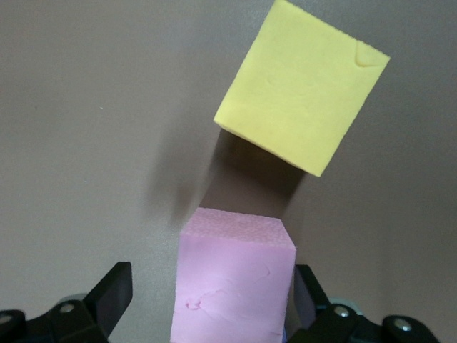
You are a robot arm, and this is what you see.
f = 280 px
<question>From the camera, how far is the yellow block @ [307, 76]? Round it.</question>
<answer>Roughly 0.13 meters from the viewpoint.</answer>
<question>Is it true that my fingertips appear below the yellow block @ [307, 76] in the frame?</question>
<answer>Yes.</answer>
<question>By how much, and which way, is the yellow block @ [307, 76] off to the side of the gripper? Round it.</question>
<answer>It comes to 0.05 meters right.</answer>
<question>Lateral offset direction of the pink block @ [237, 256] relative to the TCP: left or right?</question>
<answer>I'm going with right.</answer>
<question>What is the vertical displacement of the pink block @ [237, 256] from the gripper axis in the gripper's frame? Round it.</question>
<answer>0.02 meters up relative to the gripper axis.</answer>
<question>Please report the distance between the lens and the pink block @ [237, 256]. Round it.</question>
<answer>The depth is 0.14 meters.</answer>
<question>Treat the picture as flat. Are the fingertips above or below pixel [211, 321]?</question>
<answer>The fingertips appear above pixel [211, 321] in the picture.</answer>
